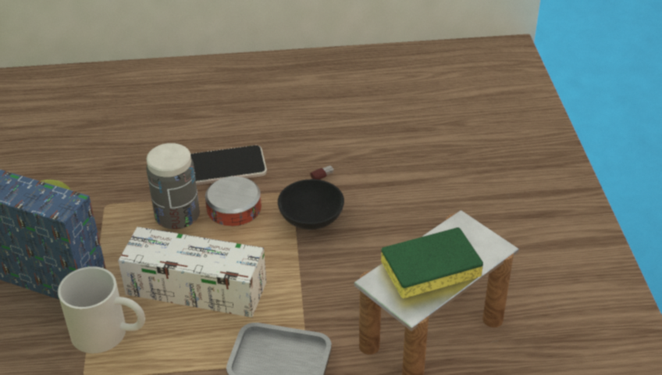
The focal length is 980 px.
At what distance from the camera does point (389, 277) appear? 1.24 metres.
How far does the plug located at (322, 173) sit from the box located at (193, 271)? 0.33 metres.
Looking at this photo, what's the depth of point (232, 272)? 1.33 metres.
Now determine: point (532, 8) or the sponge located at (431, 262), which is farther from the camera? Point (532, 8).
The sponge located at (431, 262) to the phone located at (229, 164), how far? 0.50 metres.
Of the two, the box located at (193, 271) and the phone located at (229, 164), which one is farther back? The phone.
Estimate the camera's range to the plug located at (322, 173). 1.58 metres.
